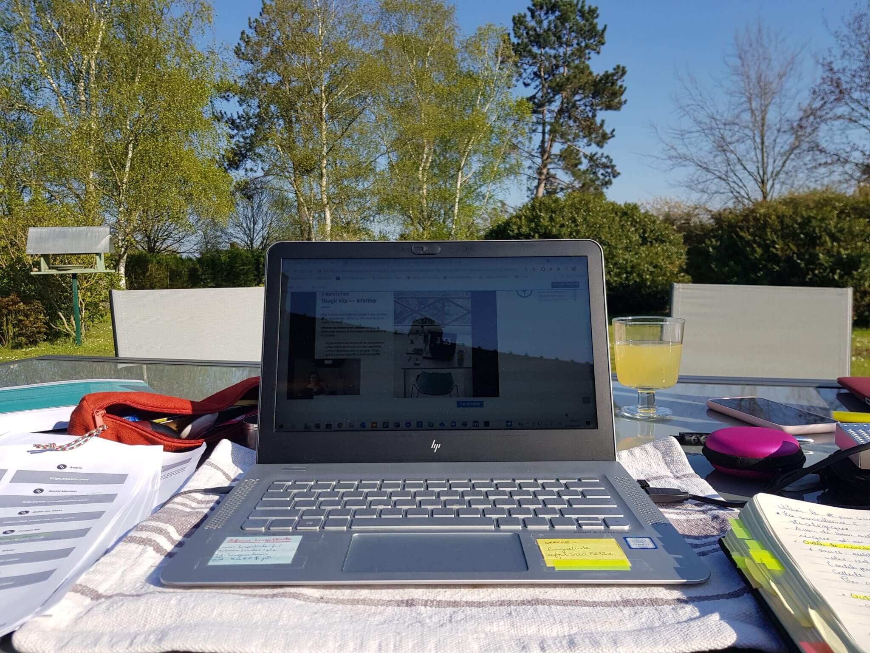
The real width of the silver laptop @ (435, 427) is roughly 28.1 cm.
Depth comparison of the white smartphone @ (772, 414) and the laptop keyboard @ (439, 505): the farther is the white smartphone.
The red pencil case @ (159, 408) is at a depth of 75.6 cm.
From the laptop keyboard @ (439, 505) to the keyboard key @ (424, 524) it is 2.9 cm.
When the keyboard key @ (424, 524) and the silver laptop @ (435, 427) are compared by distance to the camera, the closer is the keyboard key.
